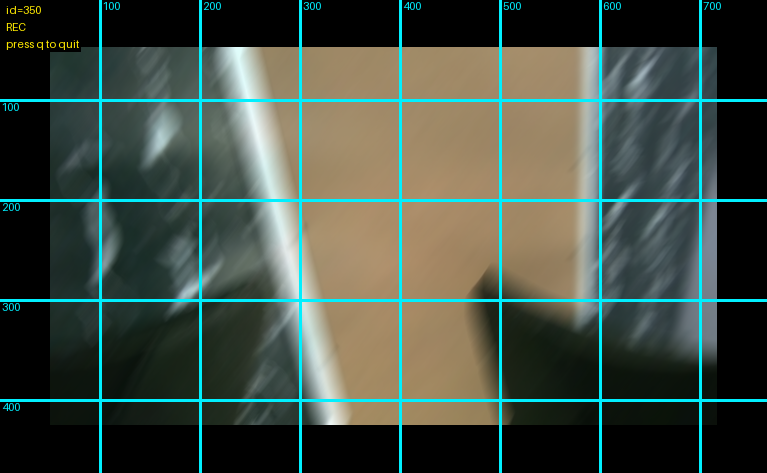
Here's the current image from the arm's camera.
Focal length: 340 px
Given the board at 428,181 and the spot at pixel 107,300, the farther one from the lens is the board at 428,181.
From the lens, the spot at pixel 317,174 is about 22.9 cm away.
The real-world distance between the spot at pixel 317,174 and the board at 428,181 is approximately 9.2 cm.
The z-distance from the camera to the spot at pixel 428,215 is 27.8 cm.
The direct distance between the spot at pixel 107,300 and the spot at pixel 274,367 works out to 11.6 cm.
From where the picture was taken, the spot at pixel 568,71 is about 31.8 cm away.
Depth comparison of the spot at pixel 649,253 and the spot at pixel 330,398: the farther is the spot at pixel 649,253.
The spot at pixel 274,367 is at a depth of 25.4 cm.
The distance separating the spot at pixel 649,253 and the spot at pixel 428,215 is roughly 40.8 cm.
